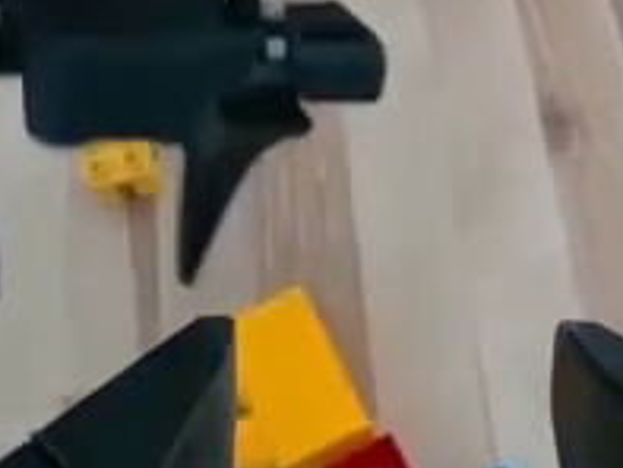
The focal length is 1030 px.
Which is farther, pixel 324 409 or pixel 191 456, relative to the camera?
pixel 324 409

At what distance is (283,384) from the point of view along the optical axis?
0.399m

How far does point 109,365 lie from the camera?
0.447m

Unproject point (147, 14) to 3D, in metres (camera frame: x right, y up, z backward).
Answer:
(-0.042, 0.056, -0.258)

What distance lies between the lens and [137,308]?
0.455 m

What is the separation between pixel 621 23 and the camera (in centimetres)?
47.1

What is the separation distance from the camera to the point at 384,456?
0.392 m

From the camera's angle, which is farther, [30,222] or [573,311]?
[30,222]

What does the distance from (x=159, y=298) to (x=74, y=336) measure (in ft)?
0.136

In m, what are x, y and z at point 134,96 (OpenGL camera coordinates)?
(-0.046, 0.036, -0.264)

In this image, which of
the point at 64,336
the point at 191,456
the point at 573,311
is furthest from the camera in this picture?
the point at 64,336

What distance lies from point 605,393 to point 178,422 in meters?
0.037

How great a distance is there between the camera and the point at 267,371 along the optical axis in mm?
401

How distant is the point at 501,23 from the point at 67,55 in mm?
275

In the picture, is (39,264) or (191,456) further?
(39,264)

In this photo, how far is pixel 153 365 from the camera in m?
0.092

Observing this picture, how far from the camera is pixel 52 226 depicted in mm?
481

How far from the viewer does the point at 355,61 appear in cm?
31.7

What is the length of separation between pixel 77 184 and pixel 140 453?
428mm

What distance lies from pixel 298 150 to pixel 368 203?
4.4 cm

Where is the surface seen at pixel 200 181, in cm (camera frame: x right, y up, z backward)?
(-3.6, 1.8, -33.7)

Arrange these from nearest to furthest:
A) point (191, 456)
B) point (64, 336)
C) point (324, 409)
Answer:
point (191, 456), point (324, 409), point (64, 336)

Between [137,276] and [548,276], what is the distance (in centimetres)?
17.9
